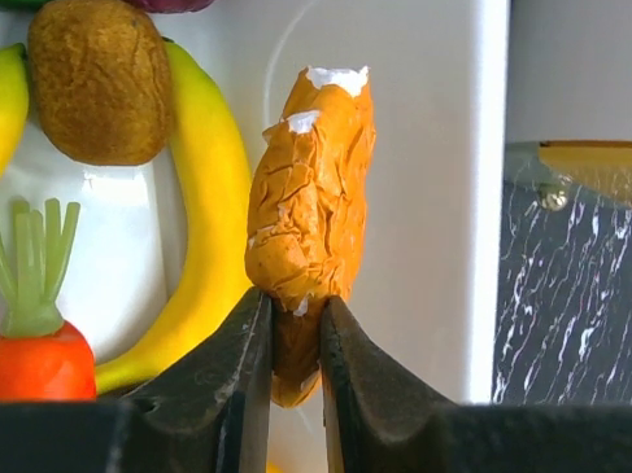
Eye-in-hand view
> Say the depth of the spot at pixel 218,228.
9.9 inches
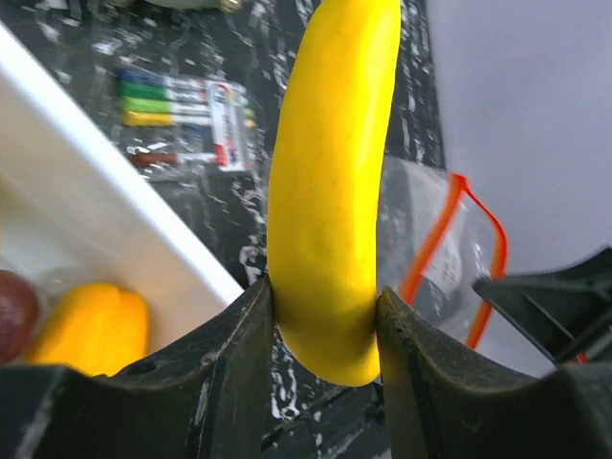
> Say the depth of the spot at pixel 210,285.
10.2 inches
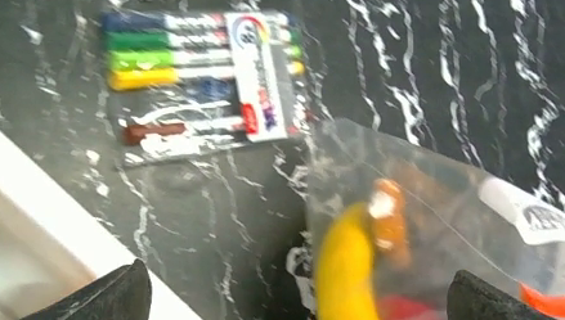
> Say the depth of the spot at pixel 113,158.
14.5 inches
